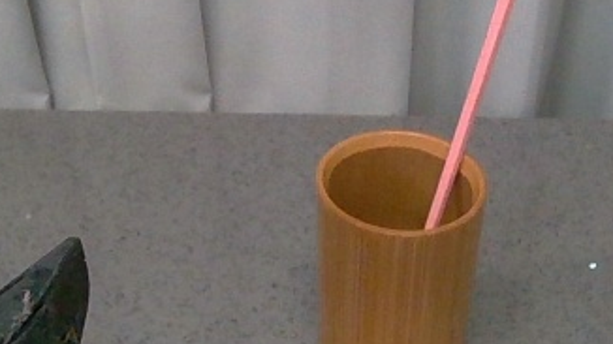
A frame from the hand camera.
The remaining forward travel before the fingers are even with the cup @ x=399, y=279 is 180 millimetres.
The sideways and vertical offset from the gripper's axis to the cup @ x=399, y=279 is 29 millimetres right and 179 millimetres down.
